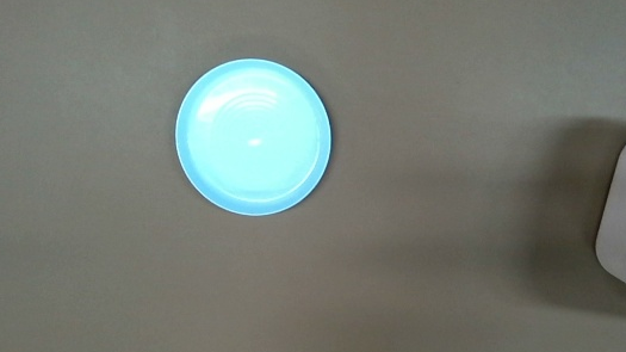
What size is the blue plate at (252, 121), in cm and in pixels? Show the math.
Actual size ≈ 18.5 cm
Edge pixels: (197, 81), (308, 192)
Apparent size = √((308 - 197)² + (192 - 81)²) = 157 px
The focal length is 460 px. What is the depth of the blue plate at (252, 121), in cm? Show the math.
Depth = focal length × actual size / apparent size = 460 × 18.5 / 157 = 54.2 cm
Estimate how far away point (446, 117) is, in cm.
57.8
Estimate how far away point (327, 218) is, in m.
0.60
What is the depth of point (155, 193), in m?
0.58
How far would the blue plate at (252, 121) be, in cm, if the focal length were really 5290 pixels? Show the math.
Depth = focal length × actual size / apparent size = 5290 × 18.5 / 157 = 623.3 cm
